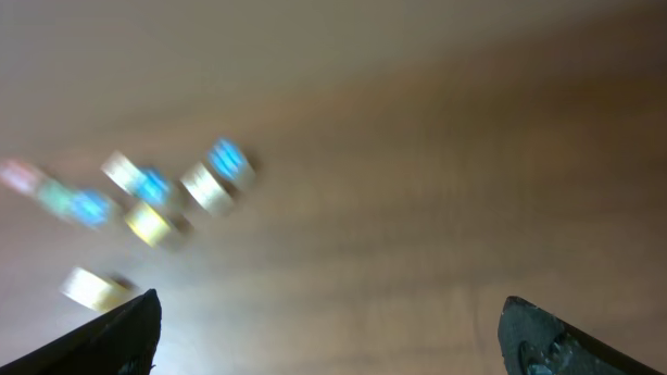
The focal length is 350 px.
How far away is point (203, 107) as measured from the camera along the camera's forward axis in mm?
487

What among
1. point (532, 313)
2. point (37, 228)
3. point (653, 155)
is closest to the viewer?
point (532, 313)

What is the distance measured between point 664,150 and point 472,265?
0.22 m

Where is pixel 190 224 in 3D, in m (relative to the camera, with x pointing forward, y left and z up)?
(0.411, 0.167, -0.043)

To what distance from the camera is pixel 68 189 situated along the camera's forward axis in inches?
17.87

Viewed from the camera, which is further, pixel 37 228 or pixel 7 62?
pixel 37 228

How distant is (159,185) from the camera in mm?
410

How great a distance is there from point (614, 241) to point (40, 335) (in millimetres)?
593

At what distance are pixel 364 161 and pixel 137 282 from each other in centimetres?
28.9

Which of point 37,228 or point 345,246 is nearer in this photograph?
point 345,246

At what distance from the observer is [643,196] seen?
33.0cm

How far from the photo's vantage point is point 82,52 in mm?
382

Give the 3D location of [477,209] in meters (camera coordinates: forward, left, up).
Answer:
(0.355, -0.145, -0.022)

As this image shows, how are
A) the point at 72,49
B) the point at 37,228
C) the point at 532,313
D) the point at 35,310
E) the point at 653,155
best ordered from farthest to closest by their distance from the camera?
the point at 37,228 > the point at 35,310 > the point at 72,49 > the point at 653,155 > the point at 532,313

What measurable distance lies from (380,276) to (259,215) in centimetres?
15.1

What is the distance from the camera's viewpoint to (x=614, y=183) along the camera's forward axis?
13.42 inches

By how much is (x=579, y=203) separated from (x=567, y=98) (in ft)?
0.42

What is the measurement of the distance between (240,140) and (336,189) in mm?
148

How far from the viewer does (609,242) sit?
31.9cm

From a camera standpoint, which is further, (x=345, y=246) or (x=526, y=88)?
(x=526, y=88)

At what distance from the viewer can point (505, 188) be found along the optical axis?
14.12 inches

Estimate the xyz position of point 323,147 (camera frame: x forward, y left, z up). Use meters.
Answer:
(0.423, 0.012, 0.048)

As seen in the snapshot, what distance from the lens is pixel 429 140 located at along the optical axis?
1.309 ft
